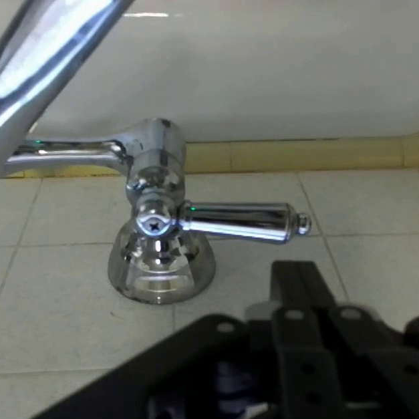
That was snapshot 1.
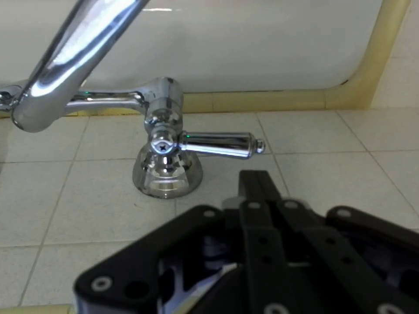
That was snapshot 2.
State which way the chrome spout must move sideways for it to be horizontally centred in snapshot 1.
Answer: Right.
